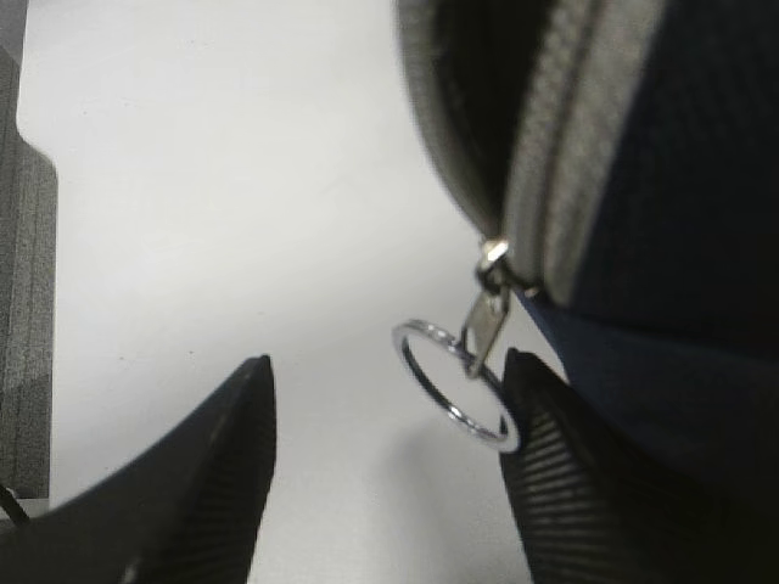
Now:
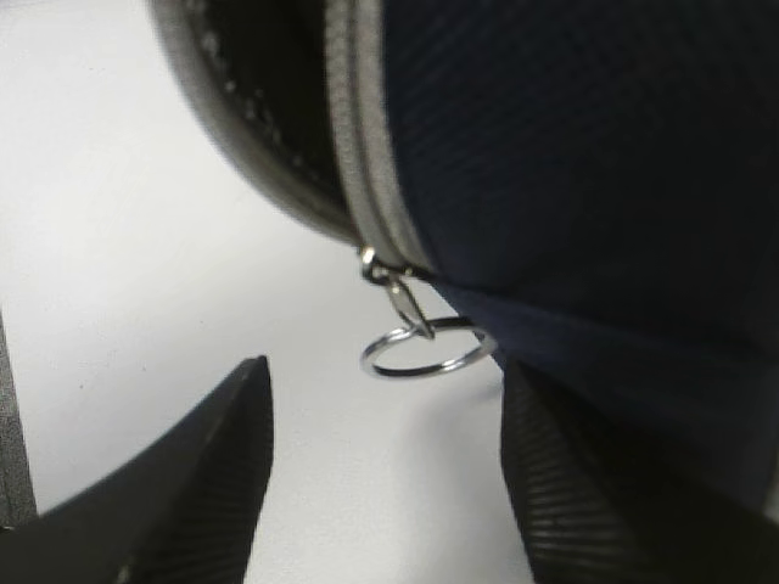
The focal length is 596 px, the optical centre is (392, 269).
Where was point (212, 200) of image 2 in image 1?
[282, 193]
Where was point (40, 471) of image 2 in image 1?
[50, 440]
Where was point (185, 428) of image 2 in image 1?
on the gripper
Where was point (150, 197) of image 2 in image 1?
[220, 180]
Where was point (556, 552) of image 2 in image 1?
on the gripper
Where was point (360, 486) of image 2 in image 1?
[387, 528]
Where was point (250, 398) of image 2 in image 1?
on the gripper
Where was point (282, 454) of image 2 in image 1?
[307, 474]
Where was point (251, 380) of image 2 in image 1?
on the gripper
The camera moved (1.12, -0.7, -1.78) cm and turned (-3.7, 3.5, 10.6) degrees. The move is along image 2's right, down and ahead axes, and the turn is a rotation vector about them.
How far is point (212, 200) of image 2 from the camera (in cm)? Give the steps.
Same point in image 1: (282, 193)
Lens distortion: small
Corrected for the turn = (282, 193) rotated by (3.7, -3.5, -10.6) degrees = (227, 178)
Disparity in y = 178 − 200 = -22 px
Pixels from centre = 178 − 269 = -91 px
Depth = (focal length × move down − pixels from centre × move ahead) ÷ disparity = (596 × (-0.7) − (-91) × (-1.78)) ÷ (-22) = (-417.2 − 161.98) ÷ (-22) = -579.18 ÷ (-22) = 26.3 cm
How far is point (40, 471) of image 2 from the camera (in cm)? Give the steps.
Same point in image 1: (50, 440)
Lens distortion: small
Corrected for the turn = (50, 440) rotated by (3.7, -3.5, -10.6) degrees = (42, 468)
Disparity in y = 468 − 471 = -3 px, too small to triangulate
Depth by eye ≈ 21.7 cm
